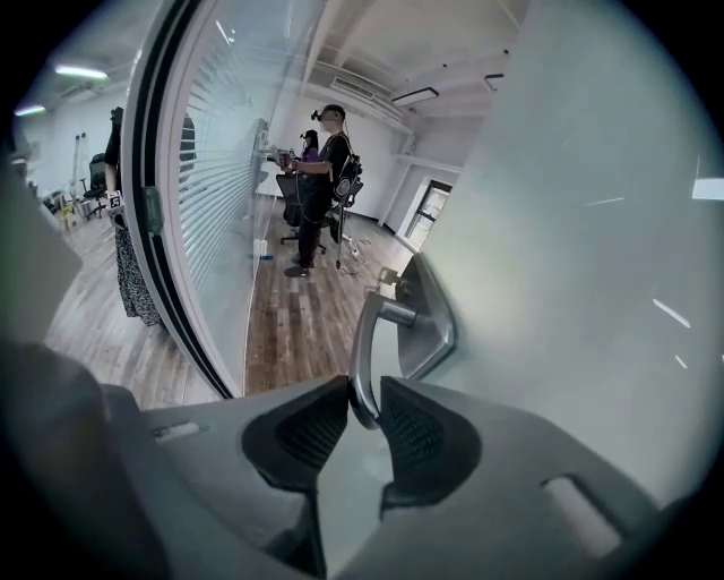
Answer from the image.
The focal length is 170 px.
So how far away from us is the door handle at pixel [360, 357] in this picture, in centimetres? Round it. 11 centimetres
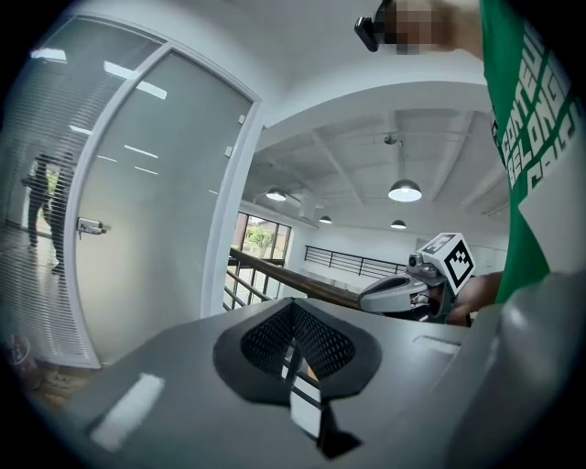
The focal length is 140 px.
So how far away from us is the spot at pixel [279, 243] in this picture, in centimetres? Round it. 617 centimetres
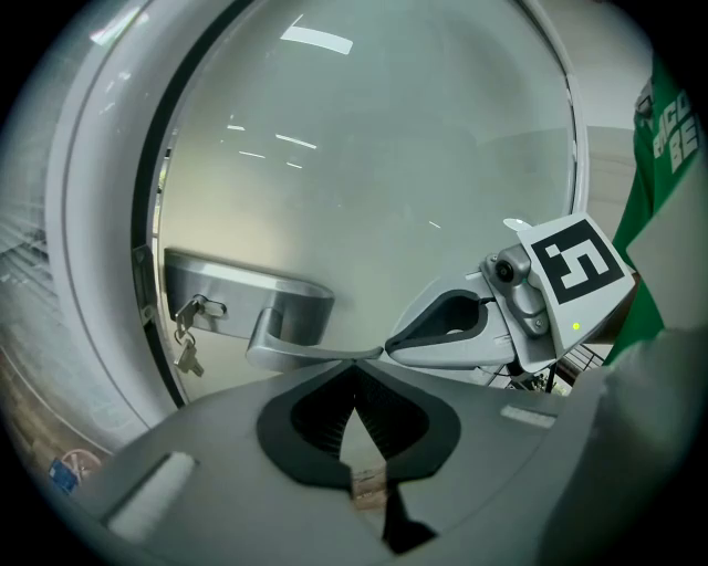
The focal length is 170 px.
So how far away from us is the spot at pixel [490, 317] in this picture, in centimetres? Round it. 11 centimetres
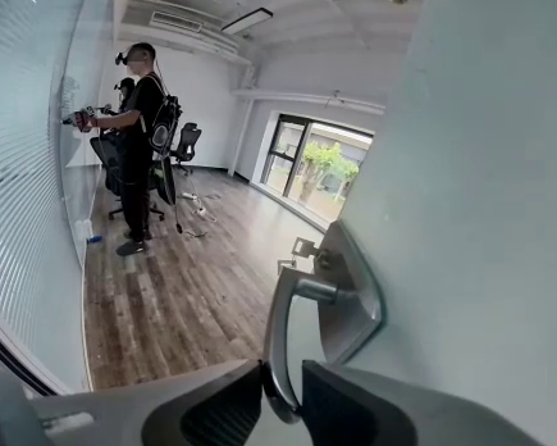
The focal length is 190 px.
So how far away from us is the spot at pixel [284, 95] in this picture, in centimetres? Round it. 330 centimetres
